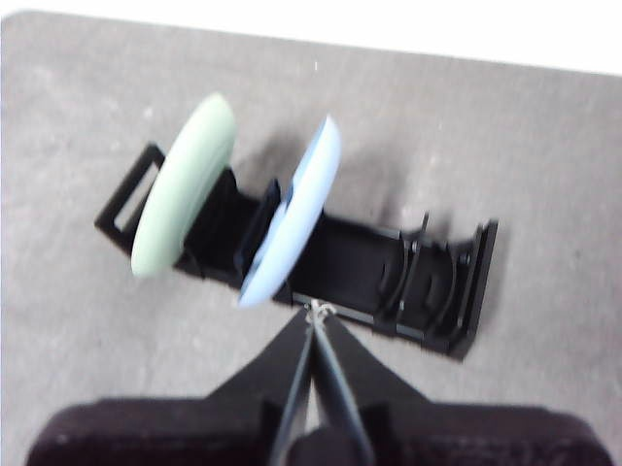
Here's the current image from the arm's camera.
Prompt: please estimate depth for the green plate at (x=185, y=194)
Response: 37.0 cm.

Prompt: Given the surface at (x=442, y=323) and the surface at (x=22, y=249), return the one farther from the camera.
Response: The surface at (x=22, y=249).

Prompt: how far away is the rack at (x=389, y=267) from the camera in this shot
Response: 47.3 cm.

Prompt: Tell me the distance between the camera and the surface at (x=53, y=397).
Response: 45.7 cm.

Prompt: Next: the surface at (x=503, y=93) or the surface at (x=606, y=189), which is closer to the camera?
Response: The surface at (x=606, y=189).

